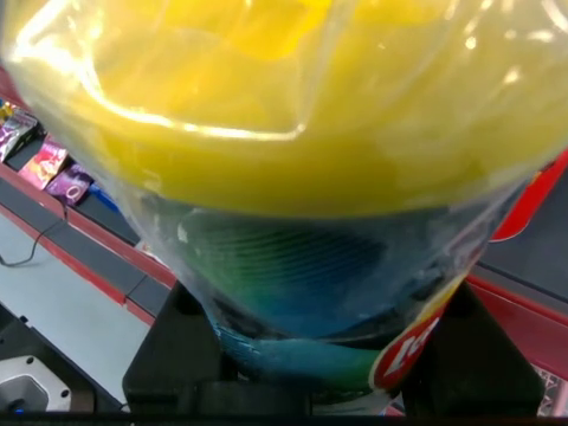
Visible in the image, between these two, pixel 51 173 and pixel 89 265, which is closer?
pixel 51 173

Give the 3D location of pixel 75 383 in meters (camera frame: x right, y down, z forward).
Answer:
(-0.219, 0.179, 0.400)

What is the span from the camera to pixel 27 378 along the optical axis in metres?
0.406

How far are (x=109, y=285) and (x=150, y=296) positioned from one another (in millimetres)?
151

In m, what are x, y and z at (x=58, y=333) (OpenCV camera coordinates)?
(-0.721, 0.384, 1.221)

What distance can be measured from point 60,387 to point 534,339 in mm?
427

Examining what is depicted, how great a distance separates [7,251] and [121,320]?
1.918 ft

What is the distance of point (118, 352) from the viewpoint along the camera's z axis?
1158 mm

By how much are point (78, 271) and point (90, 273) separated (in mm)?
75

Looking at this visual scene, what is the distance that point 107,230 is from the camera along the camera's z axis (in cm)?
80.1

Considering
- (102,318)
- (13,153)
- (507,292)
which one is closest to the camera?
(507,292)

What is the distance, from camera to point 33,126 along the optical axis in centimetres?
99.2

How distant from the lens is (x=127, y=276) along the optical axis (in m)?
1.181

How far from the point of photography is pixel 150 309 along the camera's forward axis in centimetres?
111.0

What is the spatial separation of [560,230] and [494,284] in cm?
5.7

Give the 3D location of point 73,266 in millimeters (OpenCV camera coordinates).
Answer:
(-702, 180, 1278)

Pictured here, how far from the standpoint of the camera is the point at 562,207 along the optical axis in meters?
0.246

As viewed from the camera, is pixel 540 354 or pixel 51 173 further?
pixel 51 173

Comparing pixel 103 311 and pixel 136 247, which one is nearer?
pixel 136 247

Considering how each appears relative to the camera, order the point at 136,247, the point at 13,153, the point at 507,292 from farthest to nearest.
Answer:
the point at 13,153 → the point at 136,247 → the point at 507,292

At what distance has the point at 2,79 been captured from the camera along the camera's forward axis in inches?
17.19

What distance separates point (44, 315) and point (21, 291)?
148 mm

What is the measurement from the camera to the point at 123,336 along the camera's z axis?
1.179 meters
